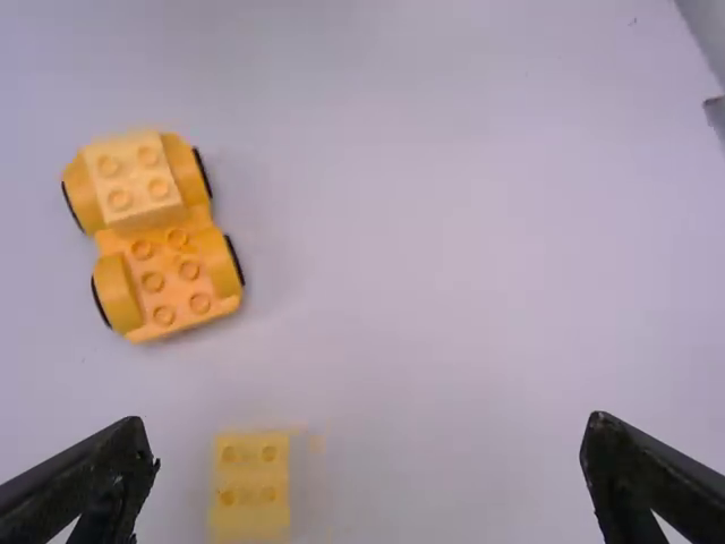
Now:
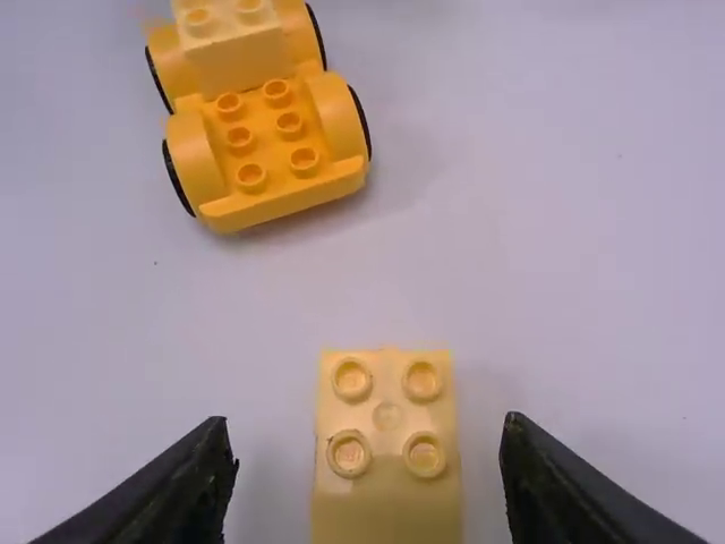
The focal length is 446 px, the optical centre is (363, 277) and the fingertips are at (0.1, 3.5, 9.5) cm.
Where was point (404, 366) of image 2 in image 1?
[260, 448]
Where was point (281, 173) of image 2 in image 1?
[183, 310]
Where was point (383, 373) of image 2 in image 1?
[249, 453]
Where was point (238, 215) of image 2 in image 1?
[152, 338]
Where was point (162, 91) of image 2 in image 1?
[77, 219]
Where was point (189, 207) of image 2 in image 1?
[111, 328]
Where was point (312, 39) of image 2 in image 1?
[200, 186]
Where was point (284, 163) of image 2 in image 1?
[185, 302]
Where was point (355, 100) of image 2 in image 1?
[231, 251]
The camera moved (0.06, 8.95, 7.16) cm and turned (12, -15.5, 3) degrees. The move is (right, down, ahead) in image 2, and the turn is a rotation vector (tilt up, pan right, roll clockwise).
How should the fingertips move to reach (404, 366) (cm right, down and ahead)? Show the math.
Match in image 1: (260, 448)
Lens distortion: small
Corrected for the turn = (260, 448) rotated by (-12, 15.5, -3) degrees = (391, 563)
Shift in y = 563 - 366 = 197 px
Pixels from centre = 563 - 277 = 286 px
Depth = (focal length * move down - pixels from centre * move ahead) / shift = (446 * 8.95 - 286 * 7.16) / 197 = (3991.7 - 2047.76) / 197 = 1943.94 / 197 = 9.9 cm
Right of the camera = (x - centre x) * depth / focal length = (404 - 363) * 9.9 / 446 = 0.9 cm
Down from the camera = (y - centre y) * depth / focal length = (366 - 277) * 9.9 / 446 = 2.0 cm
Offset = (right, down, depth) - fingertips = (0.9, 2.0, 9.9) - (0.1, 3.5, 9.5) = (0.8, -1.5, 0.4) cm
Would closing now pinch that exact spot? maybe
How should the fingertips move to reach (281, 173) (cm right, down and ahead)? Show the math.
Match in image 1: (183, 310)
Lens distortion: small
Corrected for the turn = (183, 310) rotated by (-12, 15.5, -3) degrees = (313, 408)
Shift in y = 408 - 173 = 235 px
Pixels from centre = 408 - 277 = 131 px
Depth = (focal length * move down - pixels from centre * move ahead) / shift = (446 * 8.95 - 131 * 7.16) / 235 = (3991.7 - 937.96) / 235 = 3053.74 / 235 = 13.0 cm
Right of the camera = (x - centre x) * depth / focal length = (281 - 363) * 13.0 / 446 = -2.4 cm
Down from the camera = (y - centre y) * depth / focal length = (173 - 277) * 13.0 / 446 = -3.0 cm
Offset = (right, down, depth) - fingertips = (-2.4, -3.0, 13.0) - (0.1, 3.5, 9.5) = (-2.5, -6.5, 3.5) cm
Would closing now pinch that exact spot? no
